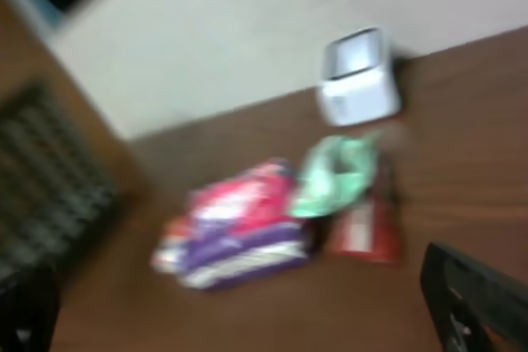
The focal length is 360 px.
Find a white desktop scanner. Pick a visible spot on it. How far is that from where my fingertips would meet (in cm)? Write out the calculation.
Where the fingertips would meet: at (229, 282), depth ~ 9.5 cm
White desktop scanner: at (359, 97), depth ~ 46.5 cm
Ahead = object depth - fingertip depth = 46.5 - 9.5 = 37.0 cm
Right of the fingertips ~ 16.6 cm
Down from the fingertips ~ -10.3 cm
Distance = sqrt(ahead**2 + right**2 + down**2) = sqrt(37.0**2 + 16.6**2 + (-10.3)**2) = 41.8 cm
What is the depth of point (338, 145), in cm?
36.5
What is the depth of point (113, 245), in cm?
58.8
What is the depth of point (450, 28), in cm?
51.4
